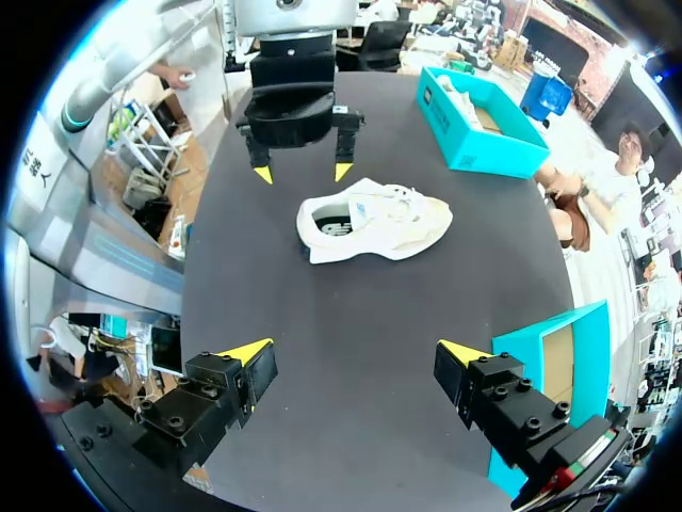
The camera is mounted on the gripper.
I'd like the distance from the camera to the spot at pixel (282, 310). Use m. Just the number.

0.385

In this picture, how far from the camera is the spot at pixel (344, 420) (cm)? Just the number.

32.3

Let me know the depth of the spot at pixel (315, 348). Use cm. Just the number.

36.6

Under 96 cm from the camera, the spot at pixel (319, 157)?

yes

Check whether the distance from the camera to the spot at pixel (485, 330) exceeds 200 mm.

yes

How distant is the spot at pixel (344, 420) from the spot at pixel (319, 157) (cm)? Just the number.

56.8

